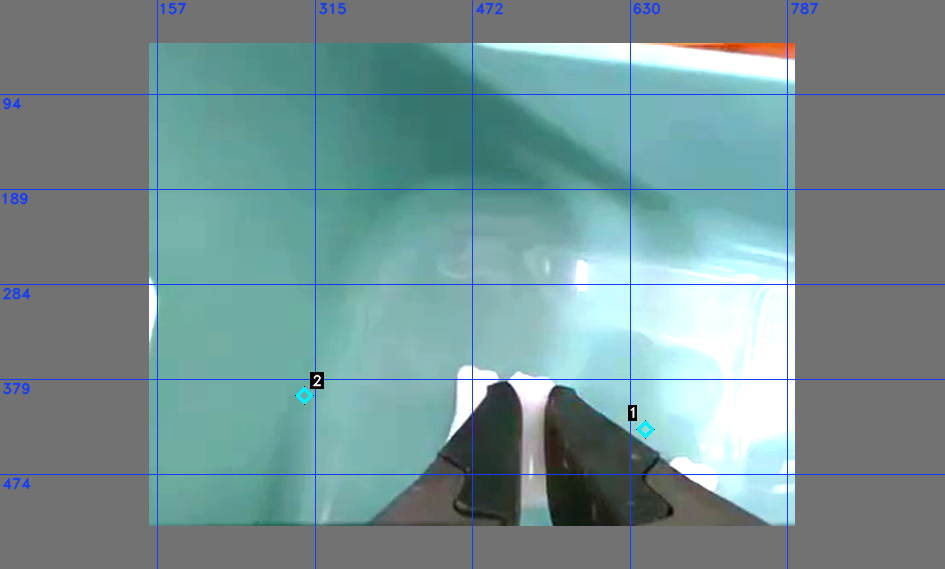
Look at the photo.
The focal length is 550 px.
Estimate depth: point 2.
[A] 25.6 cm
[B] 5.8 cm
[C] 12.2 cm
C

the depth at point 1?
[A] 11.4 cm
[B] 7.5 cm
A

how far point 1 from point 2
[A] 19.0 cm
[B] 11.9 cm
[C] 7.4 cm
C

